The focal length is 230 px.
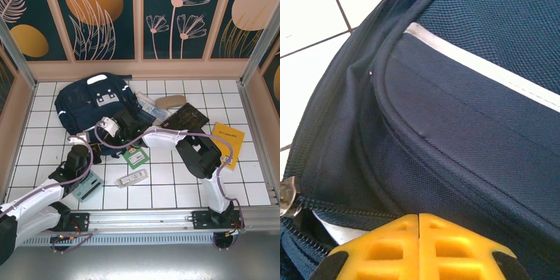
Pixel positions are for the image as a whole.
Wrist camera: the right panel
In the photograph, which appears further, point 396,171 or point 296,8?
point 296,8

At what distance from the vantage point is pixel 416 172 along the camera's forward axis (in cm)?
11.0

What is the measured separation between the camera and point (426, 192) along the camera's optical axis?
108 mm

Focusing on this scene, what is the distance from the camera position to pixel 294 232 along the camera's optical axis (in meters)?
0.08

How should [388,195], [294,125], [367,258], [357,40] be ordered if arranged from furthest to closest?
[294,125]
[357,40]
[388,195]
[367,258]

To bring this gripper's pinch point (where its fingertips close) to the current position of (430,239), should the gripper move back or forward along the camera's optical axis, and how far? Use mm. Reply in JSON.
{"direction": "back", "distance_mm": 24}

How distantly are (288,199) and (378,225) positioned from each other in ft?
0.11

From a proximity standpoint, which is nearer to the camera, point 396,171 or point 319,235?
point 319,235

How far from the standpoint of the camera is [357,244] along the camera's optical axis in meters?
0.07

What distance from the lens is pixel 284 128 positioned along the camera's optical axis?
0.19 m

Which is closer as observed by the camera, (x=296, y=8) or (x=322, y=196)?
(x=322, y=196)

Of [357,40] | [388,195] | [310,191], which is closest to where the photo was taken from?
[310,191]

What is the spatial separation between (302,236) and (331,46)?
0.19 m

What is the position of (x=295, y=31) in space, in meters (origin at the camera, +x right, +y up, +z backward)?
(-0.129, 0.113, -0.235)

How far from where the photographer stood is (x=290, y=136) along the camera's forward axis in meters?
0.19

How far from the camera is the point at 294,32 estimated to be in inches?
9.25

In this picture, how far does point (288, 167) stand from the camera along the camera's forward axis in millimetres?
86

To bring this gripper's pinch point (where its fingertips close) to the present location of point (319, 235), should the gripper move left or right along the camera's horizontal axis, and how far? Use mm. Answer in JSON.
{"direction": "left", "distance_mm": 39}

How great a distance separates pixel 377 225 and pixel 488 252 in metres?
0.05

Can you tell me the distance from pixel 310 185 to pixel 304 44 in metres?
0.19

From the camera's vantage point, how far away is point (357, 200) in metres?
0.11

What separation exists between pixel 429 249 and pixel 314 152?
63mm

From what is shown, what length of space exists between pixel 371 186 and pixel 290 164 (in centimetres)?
4.0

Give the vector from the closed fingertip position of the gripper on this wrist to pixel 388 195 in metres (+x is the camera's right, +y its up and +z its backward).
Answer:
(-0.015, 0.008, -0.020)

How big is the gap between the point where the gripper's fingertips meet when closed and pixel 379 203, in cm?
2.8

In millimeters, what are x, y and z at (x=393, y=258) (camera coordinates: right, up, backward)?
(-8, -37, -71)

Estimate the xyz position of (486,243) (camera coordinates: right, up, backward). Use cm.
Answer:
(1.9, -3.0, -6.7)
